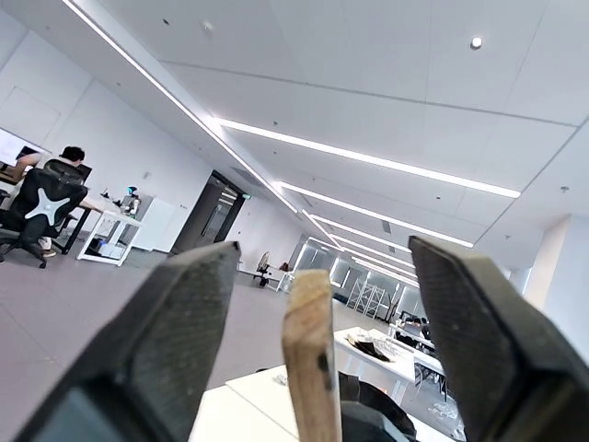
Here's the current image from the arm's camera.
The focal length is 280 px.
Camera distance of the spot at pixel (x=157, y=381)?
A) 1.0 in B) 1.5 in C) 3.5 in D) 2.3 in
D
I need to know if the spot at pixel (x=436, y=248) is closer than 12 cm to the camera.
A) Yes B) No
A
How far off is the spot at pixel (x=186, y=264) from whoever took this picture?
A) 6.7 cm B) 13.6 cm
A
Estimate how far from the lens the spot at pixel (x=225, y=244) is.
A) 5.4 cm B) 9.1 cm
B
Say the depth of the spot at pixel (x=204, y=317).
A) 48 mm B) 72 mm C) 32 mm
B
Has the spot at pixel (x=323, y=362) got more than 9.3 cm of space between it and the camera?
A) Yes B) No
B
